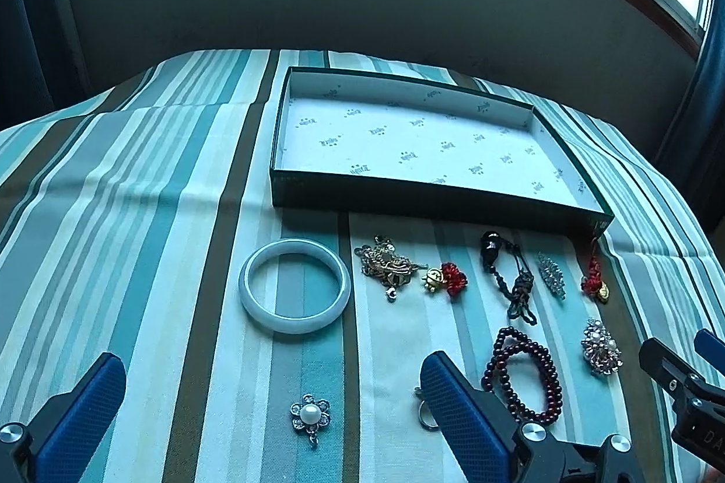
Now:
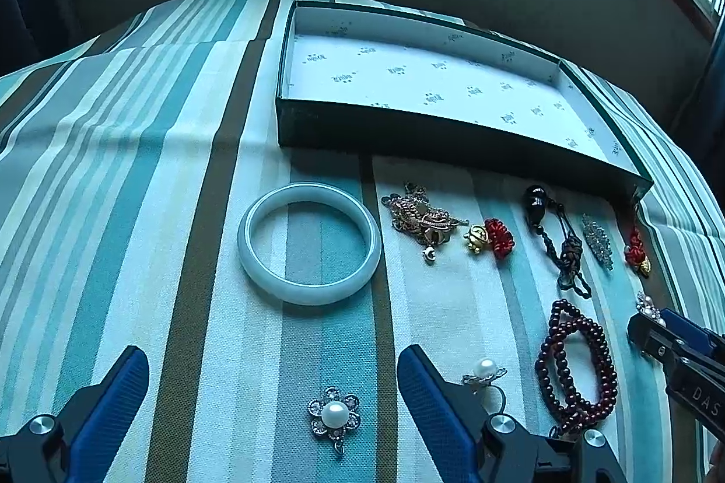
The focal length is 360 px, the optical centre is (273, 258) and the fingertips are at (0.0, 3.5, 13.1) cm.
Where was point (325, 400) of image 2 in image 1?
[303, 403]
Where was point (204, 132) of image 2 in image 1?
[211, 193]
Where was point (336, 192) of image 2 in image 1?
[317, 246]
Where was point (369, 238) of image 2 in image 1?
[342, 281]
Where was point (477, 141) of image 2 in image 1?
[442, 198]
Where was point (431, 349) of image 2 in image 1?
[390, 367]
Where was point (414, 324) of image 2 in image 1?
[375, 348]
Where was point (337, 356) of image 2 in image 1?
[313, 371]
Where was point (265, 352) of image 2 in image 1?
[259, 368]
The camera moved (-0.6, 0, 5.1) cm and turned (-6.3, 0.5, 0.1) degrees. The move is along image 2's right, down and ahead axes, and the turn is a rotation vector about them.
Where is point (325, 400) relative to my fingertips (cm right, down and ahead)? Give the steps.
In image 1: (303, 403)
Lens distortion: small
Corrected for the turn = (303, 403) rotated by (6.3, -0.5, -0.1) degrees = (299, 359)
Shift in y = 359 - 400 = -41 px
Pixels from centre = 359 - 258 = 101 px
Depth = (focal length · move down - pixels from centre · move ahead) / shift = (360 · 0 - 101 · 5.1) / (-41) = (0 - 515.1) / (-41) = -515.1 / (-41) = 12.6 cm
Right of the camera ≈ 1.9 cm
Down from the camera ≈ 5.3 cm
Offset = (right, down, depth) - fingertips = (1.9, 5.3, 12.6) - (0.0, 3.5, 13.1) = (1.9, 1.8, -0.5) cm
Between the fingers? maybe
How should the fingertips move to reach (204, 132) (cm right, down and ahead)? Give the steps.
In image 1: (211, 193)
Lens distortion: too large to triangulate
Depth ≈ 22.2 cm
Right of the camera ≈ -4.5 cm
Down from the camera ≈ -8.2 cm
Offset = (right, down, depth) - fingertips = (-4.5, -8.2, 22.2) - (0.0, 3.5, 13.1) = (-4.5, -11.7, 9.1) cm
Between the fingers? no
